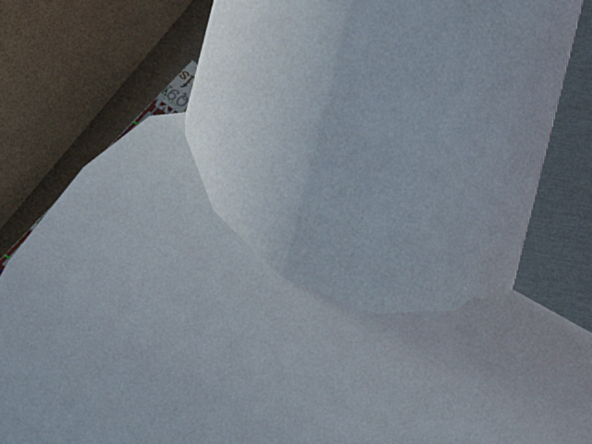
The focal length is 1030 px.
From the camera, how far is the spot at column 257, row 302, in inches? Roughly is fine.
Roughly 6 inches.

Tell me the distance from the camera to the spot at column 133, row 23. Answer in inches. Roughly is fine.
Its depth is about 22 inches.

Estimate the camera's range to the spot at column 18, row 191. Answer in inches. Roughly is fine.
It's about 21 inches away.

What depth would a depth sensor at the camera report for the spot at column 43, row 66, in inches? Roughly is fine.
About 20 inches.

